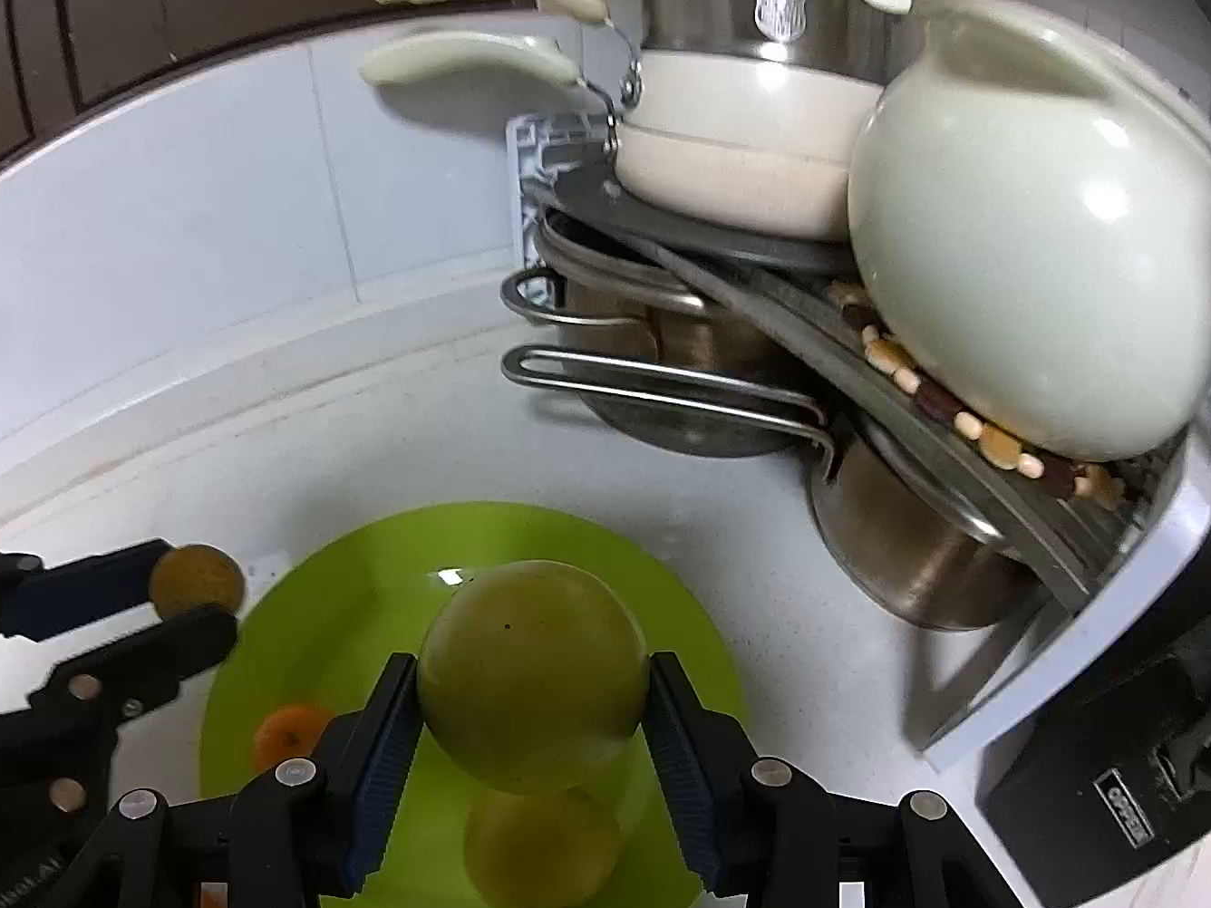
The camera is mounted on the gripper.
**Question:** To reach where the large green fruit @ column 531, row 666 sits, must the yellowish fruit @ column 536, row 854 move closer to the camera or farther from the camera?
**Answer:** closer

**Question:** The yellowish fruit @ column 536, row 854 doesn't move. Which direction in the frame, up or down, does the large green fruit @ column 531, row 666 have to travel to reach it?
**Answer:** down

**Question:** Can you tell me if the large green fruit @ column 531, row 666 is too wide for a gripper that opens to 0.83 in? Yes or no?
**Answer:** yes

